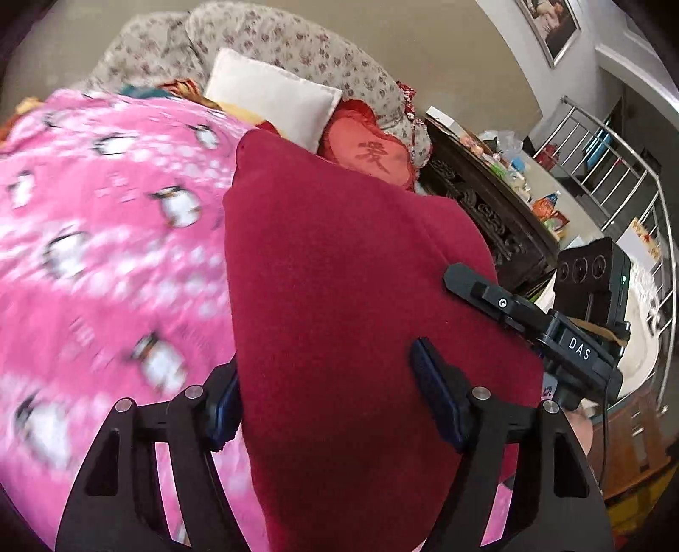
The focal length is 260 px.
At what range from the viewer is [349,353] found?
0.095 meters

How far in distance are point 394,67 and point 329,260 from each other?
1.337 m

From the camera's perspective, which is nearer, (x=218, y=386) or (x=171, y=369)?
(x=218, y=386)

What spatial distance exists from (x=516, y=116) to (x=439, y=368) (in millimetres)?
2214

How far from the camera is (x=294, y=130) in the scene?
0.633 m

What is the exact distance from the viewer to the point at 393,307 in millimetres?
113

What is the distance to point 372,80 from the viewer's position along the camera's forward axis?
0.748m

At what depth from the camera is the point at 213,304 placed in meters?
0.202

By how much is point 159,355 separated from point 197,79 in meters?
0.754

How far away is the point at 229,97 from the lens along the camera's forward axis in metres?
0.520

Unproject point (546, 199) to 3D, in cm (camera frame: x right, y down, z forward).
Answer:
(114.8, -42.9, 103.8)

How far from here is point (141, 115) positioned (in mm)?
207

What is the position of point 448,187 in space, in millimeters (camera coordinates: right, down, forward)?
(557, -451, 1161)

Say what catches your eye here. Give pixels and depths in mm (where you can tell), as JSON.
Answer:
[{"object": "pink penguin-print blanket", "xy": [106, 263]}, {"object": "dark red garment", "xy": [352, 322], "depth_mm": 102}]

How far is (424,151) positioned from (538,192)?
46.18 inches

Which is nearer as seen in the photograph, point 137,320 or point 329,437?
point 329,437

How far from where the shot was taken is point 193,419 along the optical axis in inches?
2.38

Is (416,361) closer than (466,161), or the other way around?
(416,361)
